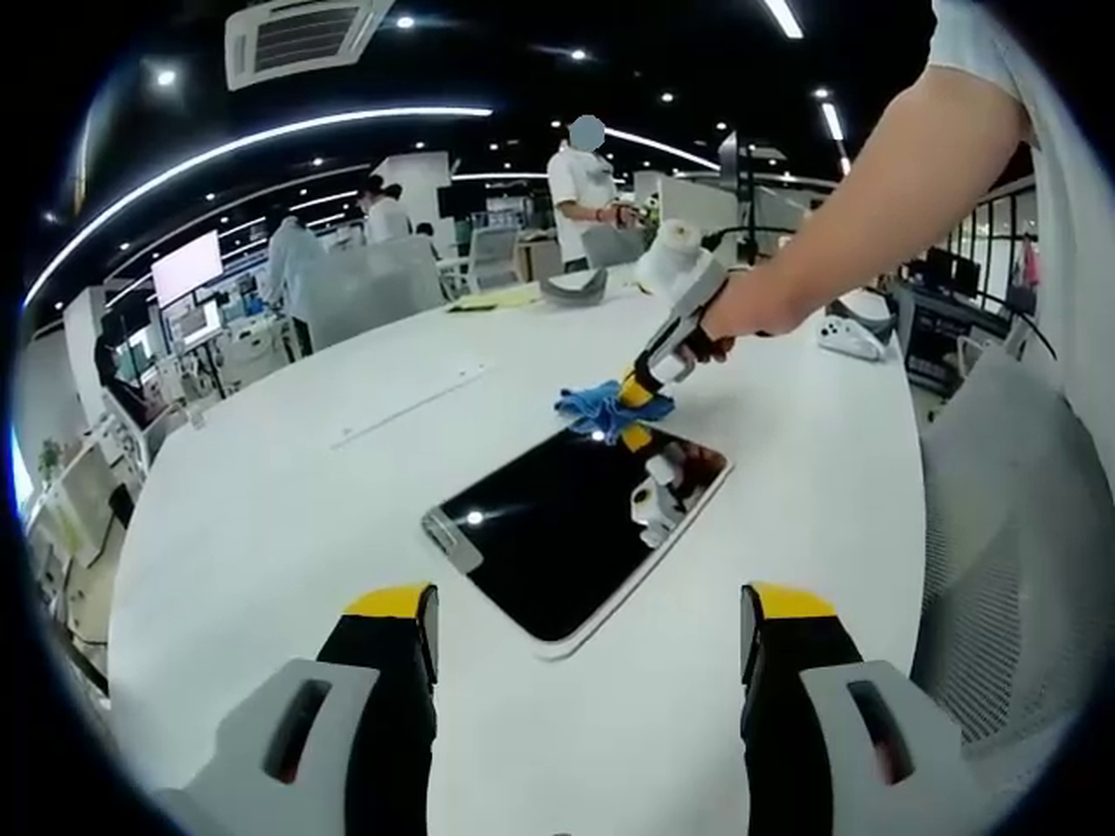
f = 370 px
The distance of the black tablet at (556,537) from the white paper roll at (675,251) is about 0.250 m.
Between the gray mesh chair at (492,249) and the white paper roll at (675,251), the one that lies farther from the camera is the gray mesh chair.
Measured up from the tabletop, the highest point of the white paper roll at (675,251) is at 0.201 m.
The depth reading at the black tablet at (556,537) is 0.259 m.
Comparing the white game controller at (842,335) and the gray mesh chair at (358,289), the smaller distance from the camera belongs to the white game controller.
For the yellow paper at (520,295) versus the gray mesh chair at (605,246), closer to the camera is the yellow paper.
